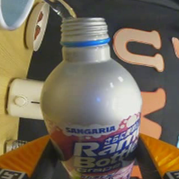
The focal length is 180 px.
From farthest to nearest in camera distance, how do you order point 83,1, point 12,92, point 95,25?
point 83,1, point 12,92, point 95,25

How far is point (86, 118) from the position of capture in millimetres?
94

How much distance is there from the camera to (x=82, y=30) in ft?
0.300

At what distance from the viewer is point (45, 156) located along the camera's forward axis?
11.3 centimetres

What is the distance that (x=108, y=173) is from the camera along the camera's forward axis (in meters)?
0.119

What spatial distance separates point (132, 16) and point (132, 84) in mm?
939

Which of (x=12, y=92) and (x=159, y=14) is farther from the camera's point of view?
(x=159, y=14)

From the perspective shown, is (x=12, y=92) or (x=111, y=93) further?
(x=12, y=92)

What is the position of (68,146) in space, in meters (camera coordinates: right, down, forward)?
(-0.012, 0.040, 0.108)

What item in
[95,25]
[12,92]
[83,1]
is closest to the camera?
[95,25]

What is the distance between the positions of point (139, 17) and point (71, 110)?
0.983 meters

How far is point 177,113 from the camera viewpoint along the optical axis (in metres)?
0.906

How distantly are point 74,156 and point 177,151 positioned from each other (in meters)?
0.067

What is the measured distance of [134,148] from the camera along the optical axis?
0.408 feet

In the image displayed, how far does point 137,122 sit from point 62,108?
0.047 metres

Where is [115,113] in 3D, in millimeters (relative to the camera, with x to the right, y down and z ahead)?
(14, 15, 95)

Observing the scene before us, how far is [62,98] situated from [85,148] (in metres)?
0.038

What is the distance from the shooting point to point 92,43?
0.306ft

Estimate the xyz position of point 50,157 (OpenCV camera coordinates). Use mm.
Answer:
(-28, 56, 121)

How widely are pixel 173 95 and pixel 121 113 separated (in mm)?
923

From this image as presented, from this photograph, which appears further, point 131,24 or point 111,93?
point 131,24

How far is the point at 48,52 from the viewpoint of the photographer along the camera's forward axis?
2.531 ft

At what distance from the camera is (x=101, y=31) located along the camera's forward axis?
0.310ft
